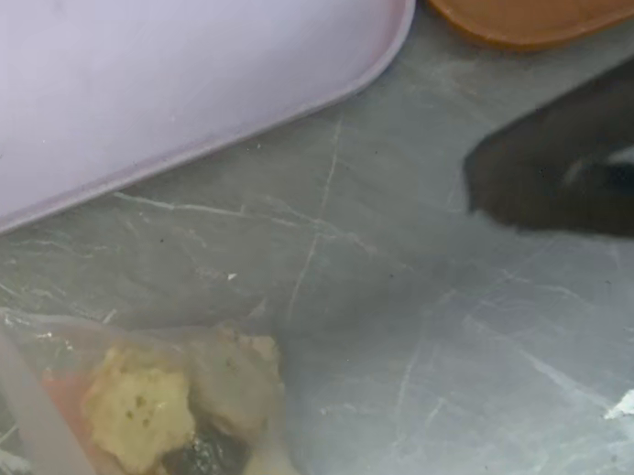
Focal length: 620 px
how far away is pixel (x=385, y=70) from the camera in this shot
Reply in plain English. Approximately 23.4 cm.
Give the depth of pixel (x=114, y=316) relative to the camera. Reply in plain English. Pixel (x=114, y=316) sits about 21.9 cm away.
Distance of pixel (x=436, y=38) from the lens? Reply in plain English. Roughly 24.2 cm.
Pixel (x=407, y=72) closer than 10 cm to the lens? (Y/N) N.
Tell me the distance between the camera and pixel (x=125, y=225). Reply in plain English. Close to 22.6 cm.
Can you tell how far pixel (x=435, y=404) is from the camera? Reply in plain English. That's 21.9 cm.
